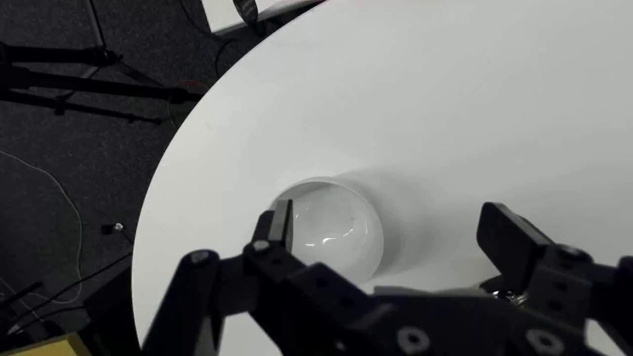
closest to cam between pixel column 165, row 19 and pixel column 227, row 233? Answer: Pixel column 227, row 233
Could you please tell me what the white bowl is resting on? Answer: The white bowl is resting on a white table with a curved edge.
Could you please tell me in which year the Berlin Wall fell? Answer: The Berlin Wall fell in 1989.
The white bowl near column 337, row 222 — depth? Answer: About 484mm
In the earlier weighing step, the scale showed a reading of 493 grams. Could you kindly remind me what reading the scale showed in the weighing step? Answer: The scale showed a reading of 493 grams.
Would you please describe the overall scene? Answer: The view looks down past dark gripper fingers at a pale, curved tabletop with a glossy, round container on it. Beyond the table's edge is a dark floor with cables and what look like black stand legs. Part of something yellow shows in the lower left corner.
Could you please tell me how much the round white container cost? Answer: Sorry, I can't tell from the photo.
